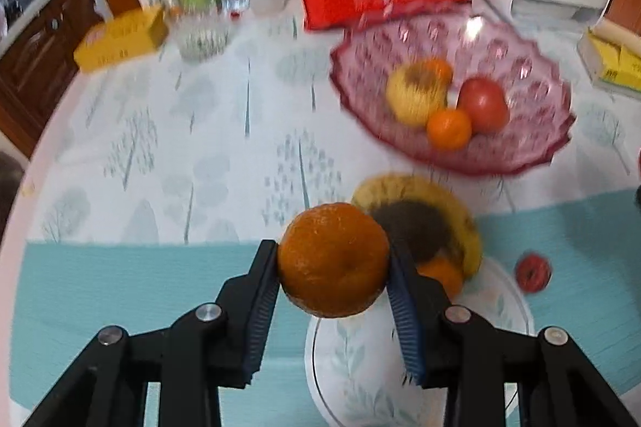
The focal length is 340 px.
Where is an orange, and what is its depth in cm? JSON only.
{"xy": [334, 253], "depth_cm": 10.1}
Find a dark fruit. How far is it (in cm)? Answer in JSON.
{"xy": [531, 270], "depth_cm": 24.5}
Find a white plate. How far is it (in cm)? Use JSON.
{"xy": [364, 393], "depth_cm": 22.9}
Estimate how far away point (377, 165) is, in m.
0.351
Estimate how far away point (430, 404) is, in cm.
21.7
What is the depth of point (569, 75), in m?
0.414
